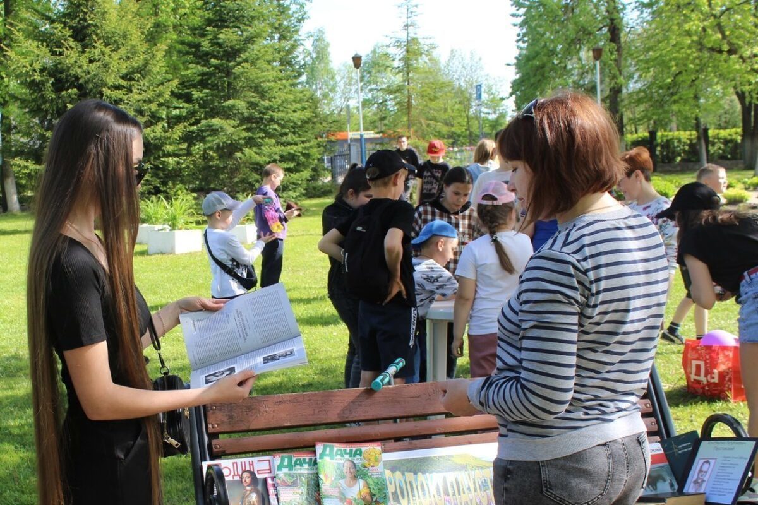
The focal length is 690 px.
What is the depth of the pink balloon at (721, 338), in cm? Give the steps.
Edge pixels: (700, 339), (738, 340)
Actual span ≈ 29.1 cm
Span in pixels = √((738 − 700)² + (340 − 339)²) = 38 px
Distance from the camera = focal length × actual span ÷ span in pixels = 690 × 29.1 ÷ 38 = 528.4 cm
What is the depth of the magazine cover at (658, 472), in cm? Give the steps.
Edge pixels: (659, 442), (652, 495)
Actual span ≈ 21.3 cm
Span in pixels = √((659 − 652)² + (495 − 442)²) = 53 px
Distance from the camera = focal length × actual span ÷ span in pixels = 690 × 21.3 ÷ 53 = 277.3 cm
